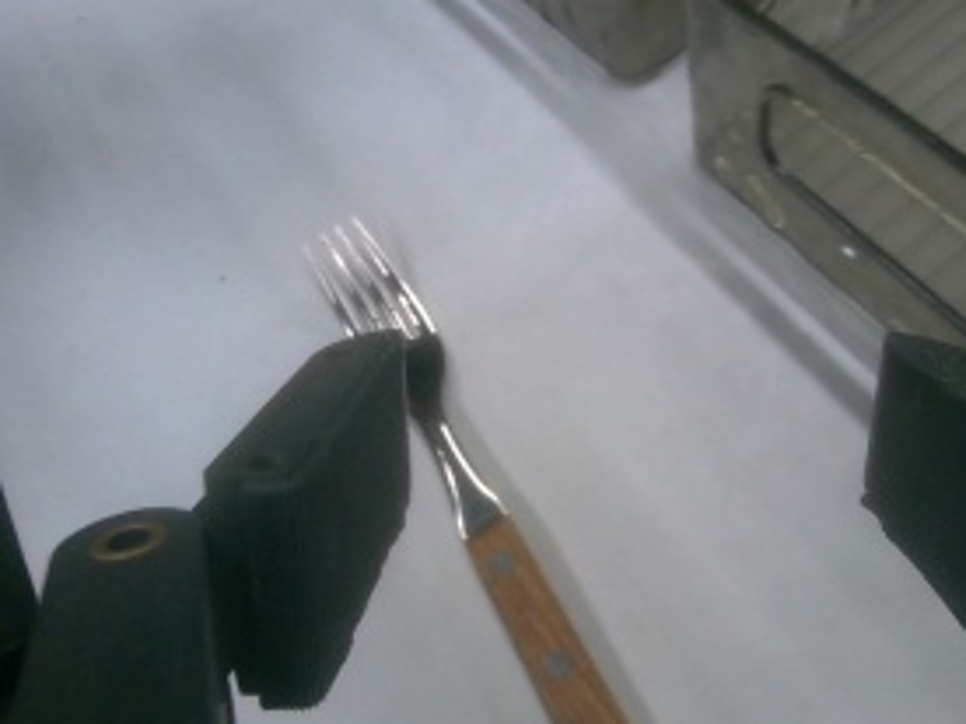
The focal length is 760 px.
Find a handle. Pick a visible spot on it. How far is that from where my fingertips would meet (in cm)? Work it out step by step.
Where the fingertips would meet: pixel (629, 373), depth ≈ 11.2 cm
Handle: pixel (540, 627), depth ≈ 19.0 cm
Ahead = object depth - fingertip depth = 19.0 - 11.2 = 7.8 cm
Right of the fingertips ≈ -1.6 cm
Down from the fingertips ≈ 6.8 cm
Total distance = sqrt(ahead^2 + right^2 + down^2) = sqrt(7.8^2 + (-1.6)^2 + 6.8^2) = 10.5 cm
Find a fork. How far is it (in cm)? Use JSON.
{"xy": [372, 299], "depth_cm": 24.0}
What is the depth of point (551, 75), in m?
0.264
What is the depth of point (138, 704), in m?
0.049
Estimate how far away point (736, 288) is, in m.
0.220
